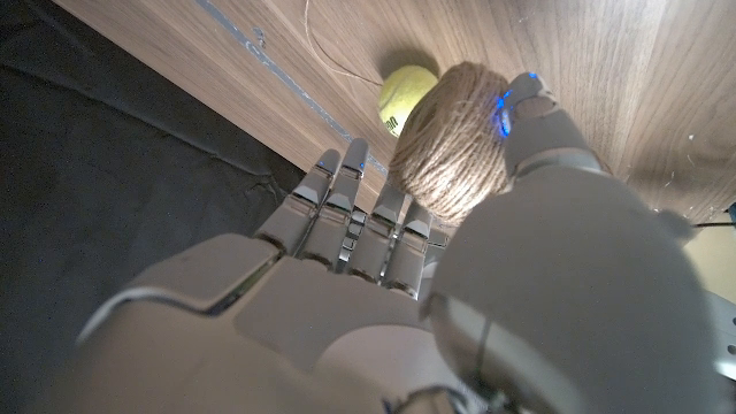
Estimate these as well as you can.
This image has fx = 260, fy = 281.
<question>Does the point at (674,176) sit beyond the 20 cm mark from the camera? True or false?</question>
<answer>True.</answer>
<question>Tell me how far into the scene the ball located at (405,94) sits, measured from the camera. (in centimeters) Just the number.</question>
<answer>24.2</answer>
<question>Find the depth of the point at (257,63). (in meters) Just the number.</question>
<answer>0.342</answer>
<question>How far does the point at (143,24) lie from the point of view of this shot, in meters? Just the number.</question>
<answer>0.340</answer>
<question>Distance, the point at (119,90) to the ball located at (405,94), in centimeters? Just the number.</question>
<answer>48.3</answer>
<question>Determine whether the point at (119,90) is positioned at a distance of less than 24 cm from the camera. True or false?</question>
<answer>False.</answer>
